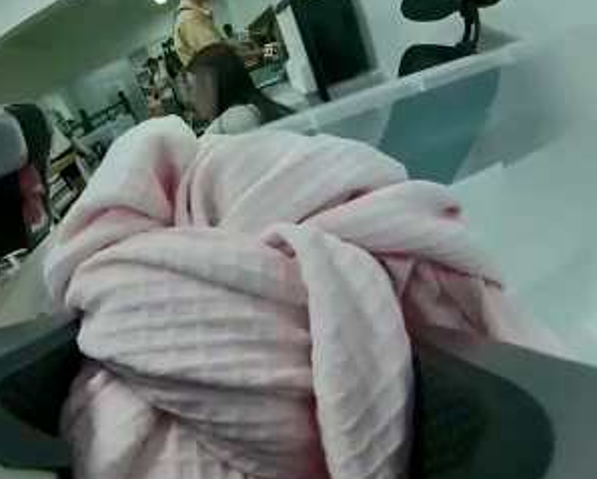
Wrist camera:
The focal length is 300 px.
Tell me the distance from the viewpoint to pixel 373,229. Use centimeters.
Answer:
Approximately 8.0 centimeters.
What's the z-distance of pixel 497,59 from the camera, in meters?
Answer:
About 0.224 meters.
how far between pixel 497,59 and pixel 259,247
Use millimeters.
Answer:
It comes to 292 millimeters.
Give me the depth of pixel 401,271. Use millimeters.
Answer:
It's about 83 millimeters away.
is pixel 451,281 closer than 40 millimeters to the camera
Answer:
no
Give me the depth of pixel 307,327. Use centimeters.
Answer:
7.0 centimeters from the camera.
